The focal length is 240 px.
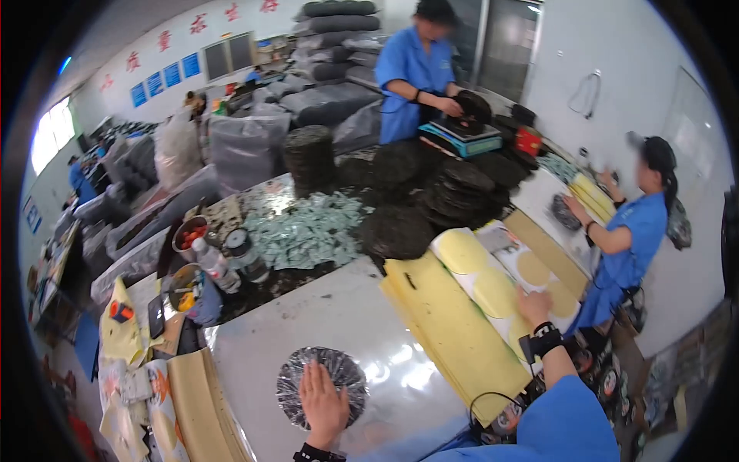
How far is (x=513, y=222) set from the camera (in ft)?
2.68

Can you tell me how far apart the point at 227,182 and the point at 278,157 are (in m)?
0.53

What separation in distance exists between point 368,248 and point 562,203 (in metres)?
0.89

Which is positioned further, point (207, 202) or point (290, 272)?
point (207, 202)

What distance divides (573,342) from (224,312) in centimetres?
135.6

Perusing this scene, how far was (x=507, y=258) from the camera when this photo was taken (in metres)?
0.66

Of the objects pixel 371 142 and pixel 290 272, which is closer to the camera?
pixel 290 272

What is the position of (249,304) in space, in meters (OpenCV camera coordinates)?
(-0.363, 0.167, 0.571)

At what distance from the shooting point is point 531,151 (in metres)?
1.05

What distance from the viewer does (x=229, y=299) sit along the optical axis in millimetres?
572

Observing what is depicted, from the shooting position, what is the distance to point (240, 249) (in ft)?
1.68

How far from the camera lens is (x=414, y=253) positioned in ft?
2.16

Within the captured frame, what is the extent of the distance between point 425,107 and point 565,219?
0.86 metres

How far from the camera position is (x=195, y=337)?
48.6 cm

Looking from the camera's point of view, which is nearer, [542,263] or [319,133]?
[542,263]

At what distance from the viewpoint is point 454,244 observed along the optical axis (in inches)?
25.75

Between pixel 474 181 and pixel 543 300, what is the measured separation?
0.41 m

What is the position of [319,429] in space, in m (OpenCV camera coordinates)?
(-0.115, 0.353, 0.340)

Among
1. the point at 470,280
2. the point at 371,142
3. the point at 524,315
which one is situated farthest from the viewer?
the point at 371,142

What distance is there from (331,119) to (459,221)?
4.286 feet

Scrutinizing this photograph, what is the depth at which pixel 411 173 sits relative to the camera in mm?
987

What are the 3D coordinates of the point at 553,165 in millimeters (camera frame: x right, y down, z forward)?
(1059, -482, 1098)

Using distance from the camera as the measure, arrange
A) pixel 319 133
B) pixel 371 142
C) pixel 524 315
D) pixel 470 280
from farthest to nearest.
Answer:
pixel 371 142 > pixel 319 133 > pixel 470 280 > pixel 524 315
